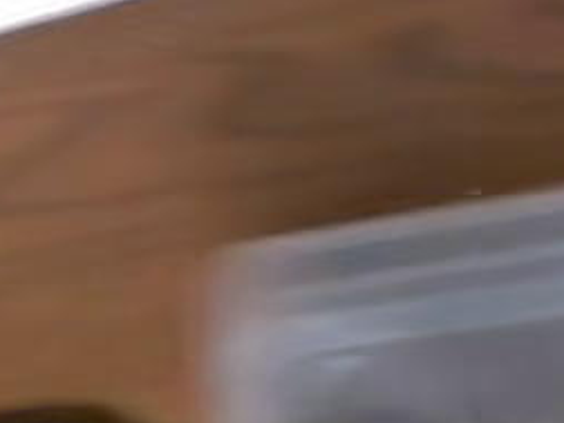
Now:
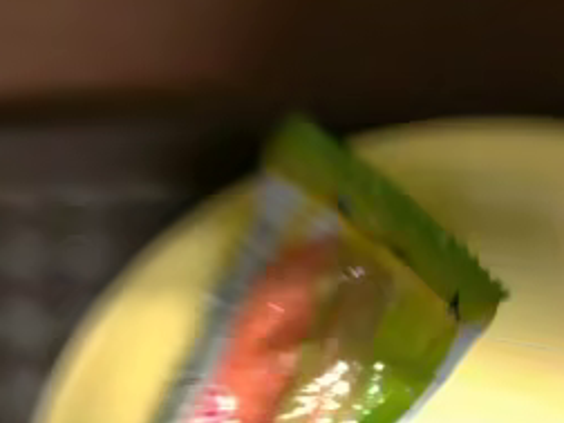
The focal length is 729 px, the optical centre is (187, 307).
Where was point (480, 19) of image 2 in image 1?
out of view
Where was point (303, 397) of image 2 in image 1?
out of view
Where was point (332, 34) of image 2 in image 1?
out of view
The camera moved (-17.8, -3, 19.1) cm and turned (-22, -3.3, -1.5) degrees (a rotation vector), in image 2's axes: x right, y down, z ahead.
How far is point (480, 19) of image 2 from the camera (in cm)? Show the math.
Match in image 1: out of view, so can't triangulate
Estimated depth ≈ 15.6 cm
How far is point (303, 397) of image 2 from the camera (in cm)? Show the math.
Match in image 1: out of view, so can't triangulate
Estimated depth ≈ 14.7 cm
